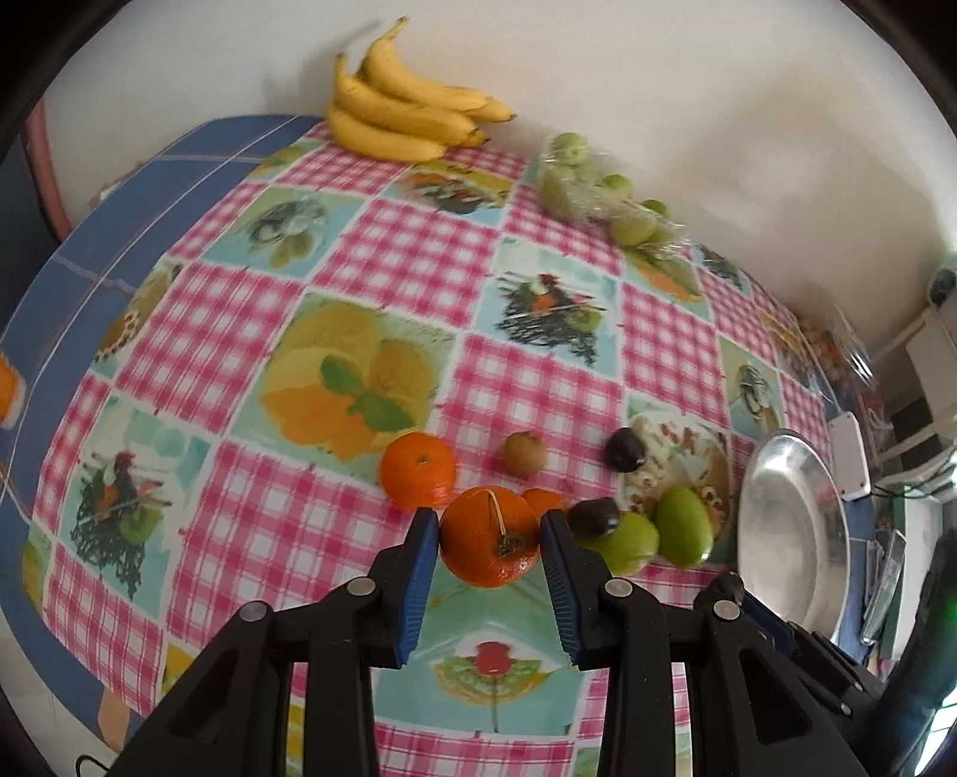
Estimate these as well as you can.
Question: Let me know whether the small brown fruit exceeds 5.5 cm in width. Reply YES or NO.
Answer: NO

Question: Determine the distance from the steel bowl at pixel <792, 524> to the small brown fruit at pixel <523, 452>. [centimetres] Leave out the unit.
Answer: 30.9

